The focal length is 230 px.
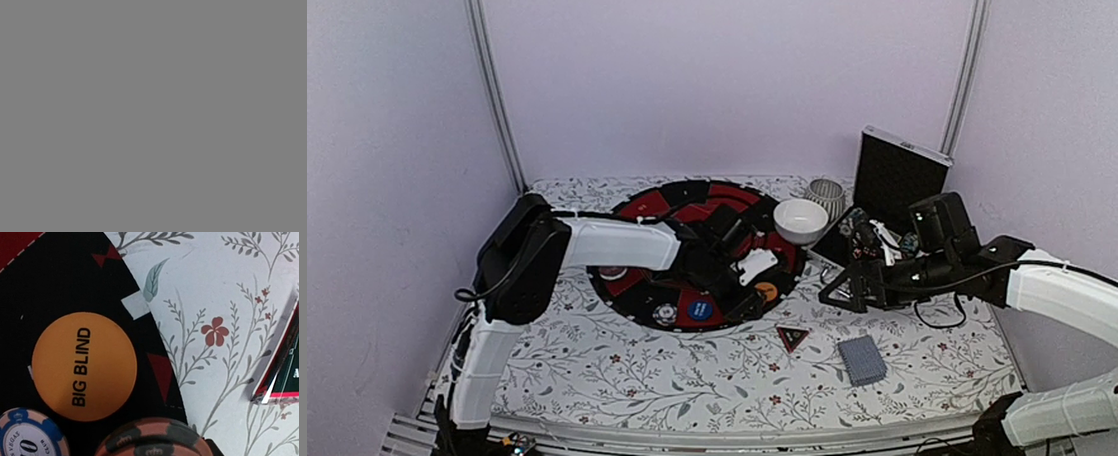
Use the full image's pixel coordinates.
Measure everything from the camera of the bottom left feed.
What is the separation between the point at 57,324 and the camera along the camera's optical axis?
98 mm

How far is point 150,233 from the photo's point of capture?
11.0cm

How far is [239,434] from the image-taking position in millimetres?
102

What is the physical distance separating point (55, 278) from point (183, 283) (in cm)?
6.3

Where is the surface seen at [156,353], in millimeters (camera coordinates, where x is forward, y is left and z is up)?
(102, -3, -4)

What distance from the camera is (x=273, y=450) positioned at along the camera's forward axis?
102mm

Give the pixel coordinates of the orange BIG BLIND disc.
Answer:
(84, 366)

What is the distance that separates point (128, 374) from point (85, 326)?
0.028 m

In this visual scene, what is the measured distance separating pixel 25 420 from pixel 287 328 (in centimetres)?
13.7

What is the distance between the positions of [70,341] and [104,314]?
0.064ft

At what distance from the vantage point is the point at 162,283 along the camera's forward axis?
4.23 inches

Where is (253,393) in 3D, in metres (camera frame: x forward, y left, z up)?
(0.104, -0.052, -0.025)

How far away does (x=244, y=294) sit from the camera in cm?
10.9

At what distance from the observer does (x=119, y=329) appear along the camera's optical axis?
0.100m

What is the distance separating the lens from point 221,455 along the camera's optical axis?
0.232 feet
